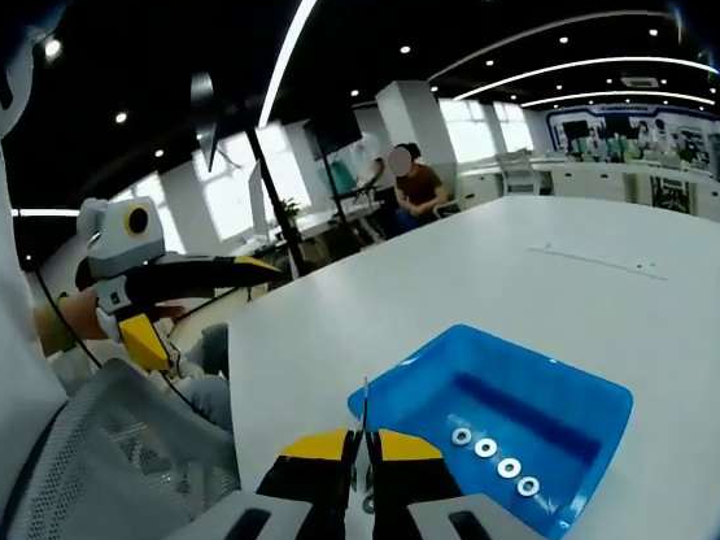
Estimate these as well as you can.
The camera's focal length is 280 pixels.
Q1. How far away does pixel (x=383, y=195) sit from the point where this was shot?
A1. The camera is 97.3 in from pixel (x=383, y=195).

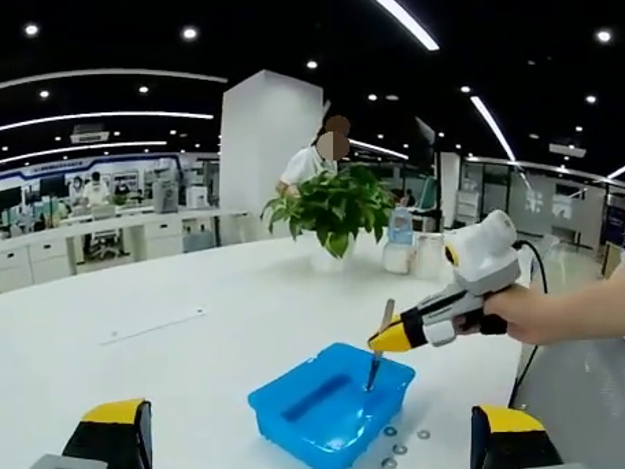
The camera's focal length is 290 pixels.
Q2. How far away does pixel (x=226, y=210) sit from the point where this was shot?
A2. The camera is 122.6 in from pixel (x=226, y=210).

